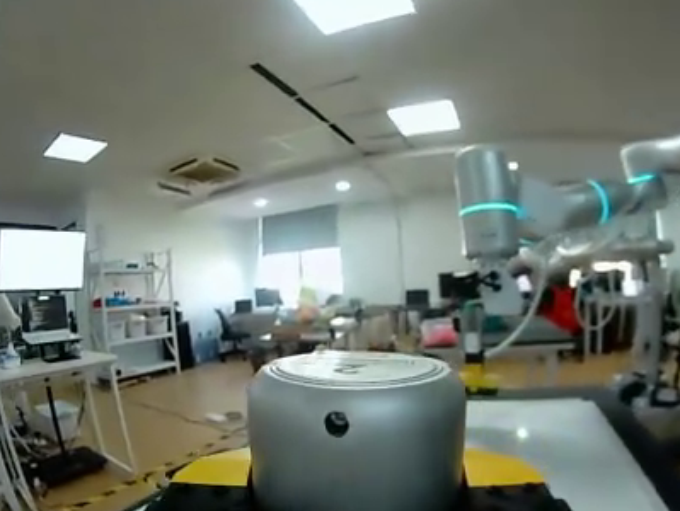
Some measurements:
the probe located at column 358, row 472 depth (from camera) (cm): 6
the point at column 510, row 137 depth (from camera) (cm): 359
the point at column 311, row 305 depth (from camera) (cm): 247
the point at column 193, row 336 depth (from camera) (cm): 531
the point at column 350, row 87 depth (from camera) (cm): 275
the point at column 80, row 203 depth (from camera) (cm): 403
